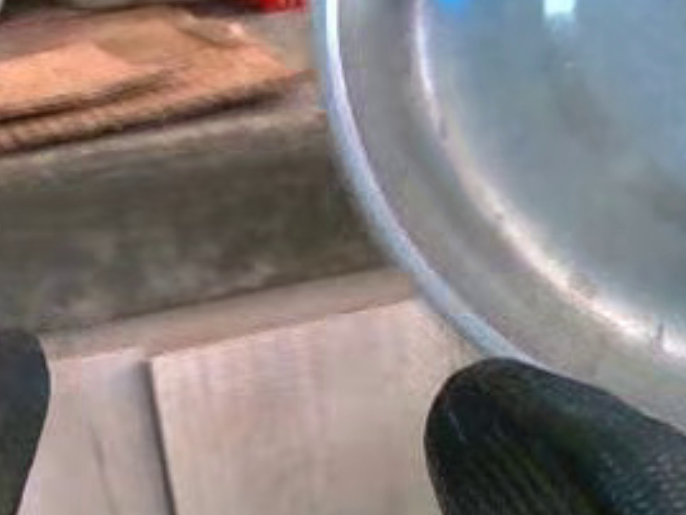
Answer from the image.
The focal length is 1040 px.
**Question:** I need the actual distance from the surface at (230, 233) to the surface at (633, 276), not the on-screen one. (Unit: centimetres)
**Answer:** 27.9

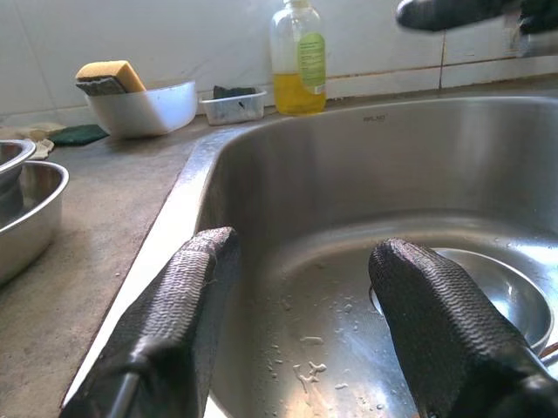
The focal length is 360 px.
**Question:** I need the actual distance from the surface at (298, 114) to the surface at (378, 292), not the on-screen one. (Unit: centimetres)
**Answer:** 40.4

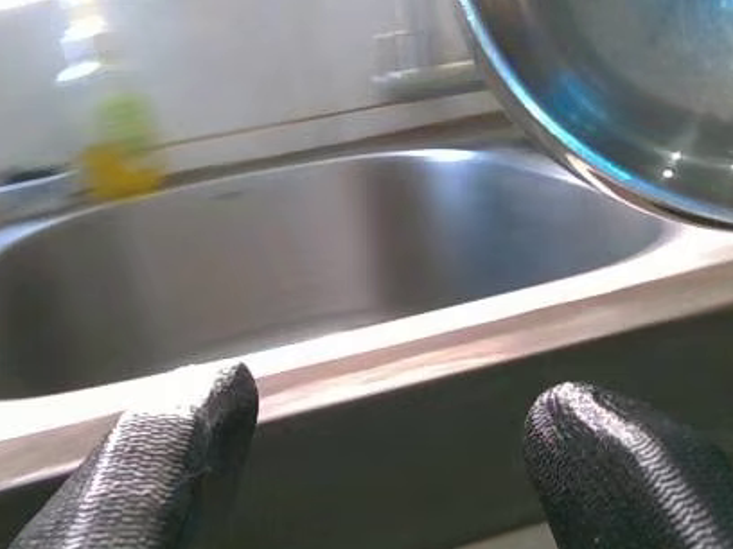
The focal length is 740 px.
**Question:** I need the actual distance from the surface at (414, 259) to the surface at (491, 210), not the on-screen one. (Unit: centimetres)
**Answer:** 11.6

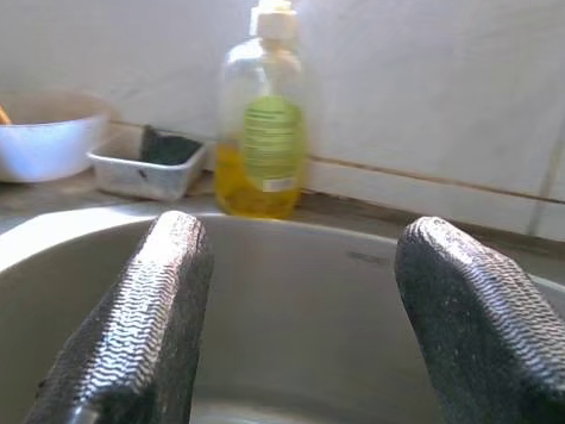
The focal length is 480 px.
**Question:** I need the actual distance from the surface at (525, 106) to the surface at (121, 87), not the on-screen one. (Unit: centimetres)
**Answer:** 34.4

